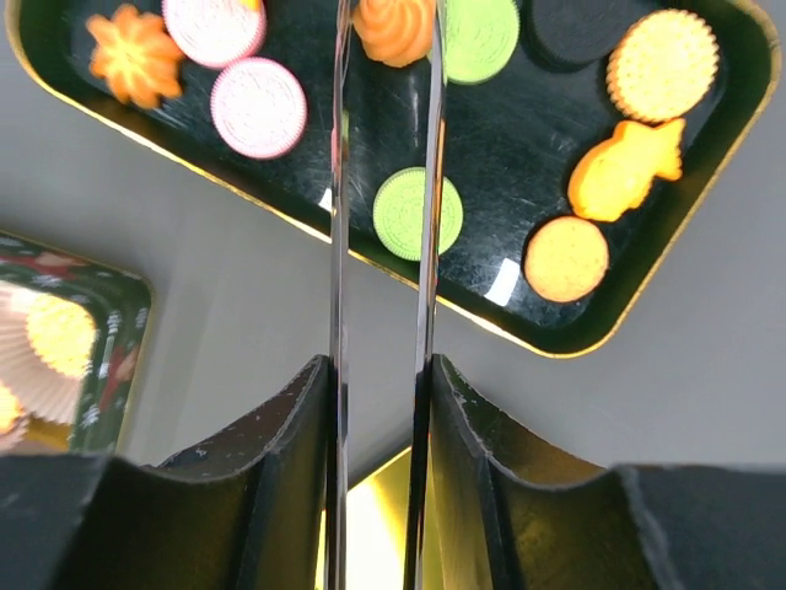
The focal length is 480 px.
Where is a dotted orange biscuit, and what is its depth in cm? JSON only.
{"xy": [566, 261], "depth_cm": 24.5}
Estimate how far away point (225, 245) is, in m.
0.25
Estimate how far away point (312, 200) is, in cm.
24.4
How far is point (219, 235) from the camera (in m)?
0.25
